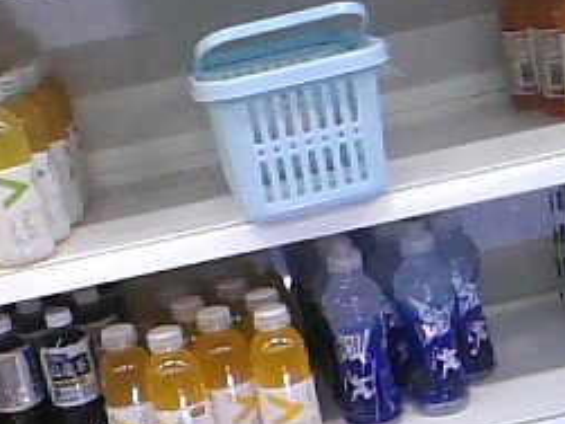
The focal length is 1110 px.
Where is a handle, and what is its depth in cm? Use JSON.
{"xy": [352, 12], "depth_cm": 108.9}
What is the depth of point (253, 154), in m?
1.11
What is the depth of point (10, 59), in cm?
142.6
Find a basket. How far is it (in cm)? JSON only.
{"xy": [287, 86], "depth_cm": 106.9}
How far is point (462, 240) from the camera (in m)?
1.38
